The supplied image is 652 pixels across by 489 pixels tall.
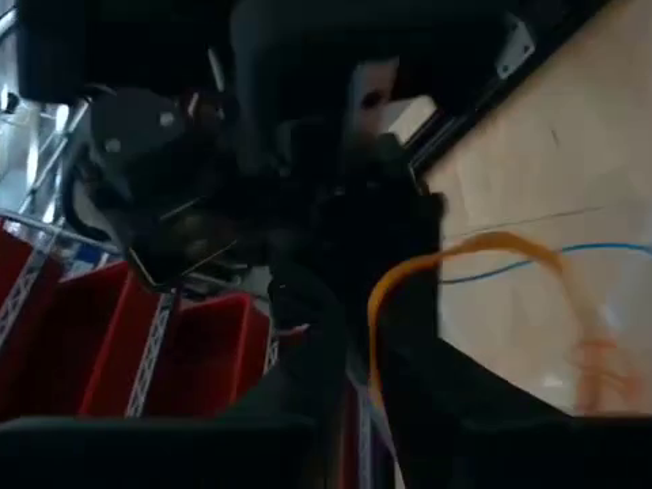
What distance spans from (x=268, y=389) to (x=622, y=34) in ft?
1.728

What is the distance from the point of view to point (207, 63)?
0.580ft

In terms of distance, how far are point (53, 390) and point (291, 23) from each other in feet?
4.287

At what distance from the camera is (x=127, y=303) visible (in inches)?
43.56

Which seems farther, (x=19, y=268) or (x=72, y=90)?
(x=19, y=268)

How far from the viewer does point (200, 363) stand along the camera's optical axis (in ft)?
4.368

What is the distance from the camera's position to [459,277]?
52.0cm

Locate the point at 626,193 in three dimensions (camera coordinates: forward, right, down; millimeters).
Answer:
(371, 256, -43)

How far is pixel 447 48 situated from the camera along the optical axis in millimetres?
99

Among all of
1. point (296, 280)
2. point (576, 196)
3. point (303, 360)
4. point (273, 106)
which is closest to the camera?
point (303, 360)

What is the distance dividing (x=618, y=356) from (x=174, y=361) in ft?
3.709

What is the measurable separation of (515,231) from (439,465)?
443 millimetres

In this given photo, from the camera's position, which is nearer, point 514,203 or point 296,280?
point 296,280

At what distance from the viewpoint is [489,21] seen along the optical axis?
0.091 meters

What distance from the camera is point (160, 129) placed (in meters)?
0.152

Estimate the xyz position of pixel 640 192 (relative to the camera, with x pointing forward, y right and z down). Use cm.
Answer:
(36.0, 26.0, -4.3)

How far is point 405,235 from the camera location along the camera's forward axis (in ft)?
0.475
